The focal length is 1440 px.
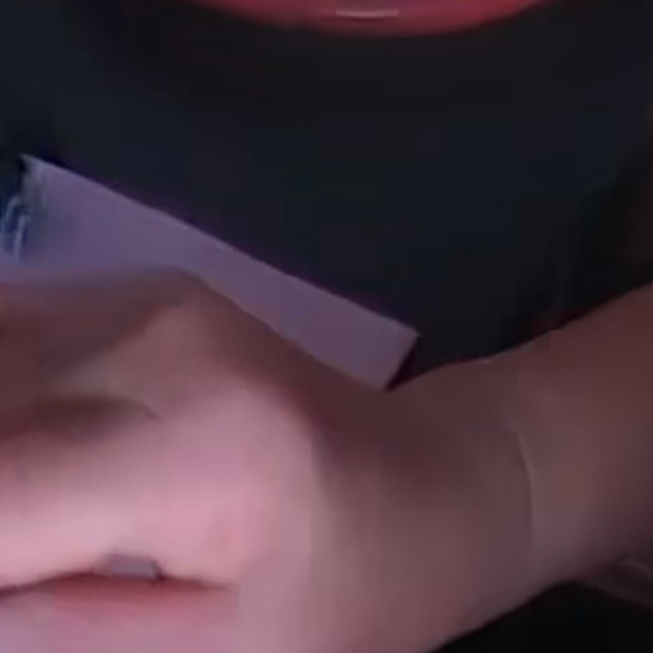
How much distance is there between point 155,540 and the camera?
0.24 meters

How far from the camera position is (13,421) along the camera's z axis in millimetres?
251

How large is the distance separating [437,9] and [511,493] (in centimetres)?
19.9

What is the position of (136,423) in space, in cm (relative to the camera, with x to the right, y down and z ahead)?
(-3.1, 1.6, 23.7)

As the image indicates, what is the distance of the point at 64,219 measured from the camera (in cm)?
40.9

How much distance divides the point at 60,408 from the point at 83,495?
21 millimetres

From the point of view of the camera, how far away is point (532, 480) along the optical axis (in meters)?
0.29

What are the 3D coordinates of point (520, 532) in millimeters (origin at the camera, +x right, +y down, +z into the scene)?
(39, 41, 287)

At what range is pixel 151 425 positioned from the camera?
23.6 cm

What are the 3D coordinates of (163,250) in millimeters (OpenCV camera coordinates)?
(-45, -21, 402)

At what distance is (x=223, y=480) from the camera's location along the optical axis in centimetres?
23.7

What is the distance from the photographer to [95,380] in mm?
252

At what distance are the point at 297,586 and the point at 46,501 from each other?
0.05 meters

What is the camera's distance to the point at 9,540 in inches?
9.25

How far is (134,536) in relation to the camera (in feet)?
0.79
